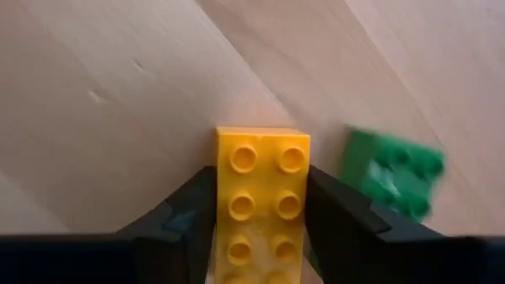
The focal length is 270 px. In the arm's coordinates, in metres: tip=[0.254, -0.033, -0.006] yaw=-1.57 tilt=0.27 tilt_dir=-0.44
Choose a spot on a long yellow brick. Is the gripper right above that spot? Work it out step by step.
Long yellow brick: pixel (260, 201)
Spot straight below the gripper: (261, 179)
Error right in the picture ≈ -0.004 m
Error up in the picture ≈ -0.003 m
Picture right, in the arm's axes = (cos(yaw), sin(yaw)) = (cos(-1.57), sin(-1.57)) = (0.001, -1.000)
Picture up, in the arm's axes = (-sin(yaw), cos(yaw)) = (1.000, 0.001)
Move = error right * picture right + error up * picture up = -0.004 * (0.001, -1.000) + (-0.003) * (1.000, 0.001) = (-0.003, 0.004) m
Goal = tip + move = (0.254, -0.033) + (-0.003, 0.004) = (0.251, -0.029) m
Distance to move = sqrt((-0.003)^2 + 0.004^2) = 0.005 m
Lined up (within 0.02 m)? 0.005 < 0.02, so yes
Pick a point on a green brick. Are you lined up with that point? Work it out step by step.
Green brick: pixel (392, 176)
Spot straight below the gripper: (261, 179)
Error right in the picture ≈ 0.046 m
Error up in the picture ≈ 0.003 m
Picture right, in the arm's axes = (cos(yaw), sin(yaw)) = (cos(-1.57), sin(-1.57)) = (0.001, -1.000)
Picture up, in the arm's axes = (-sin(yaw), cos(yaw)) = (1.000, 0.001)
Move = error right * picture right + error up * picture up = 0.046 * (0.001, -1.000) + 0.003 * (1.000, 0.001) = (0.003, -0.046) m
Goal = tip + move = (0.254, -0.033) + (0.003, -0.046) = (0.257, -0.079) m
Distance to move = sqrt(0.003^2 + (-0.046)^2) = 0.046 m
Lined up (within 0.02 m)? 0.046 >= 0.02, so no
